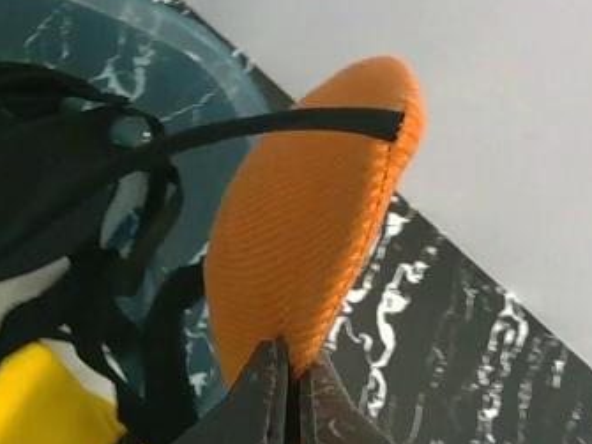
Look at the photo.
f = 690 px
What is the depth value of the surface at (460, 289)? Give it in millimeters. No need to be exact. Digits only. 581
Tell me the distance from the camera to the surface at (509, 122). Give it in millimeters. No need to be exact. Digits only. 433
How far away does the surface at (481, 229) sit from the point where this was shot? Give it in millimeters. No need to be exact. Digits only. 550
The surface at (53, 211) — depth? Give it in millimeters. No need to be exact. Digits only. 288
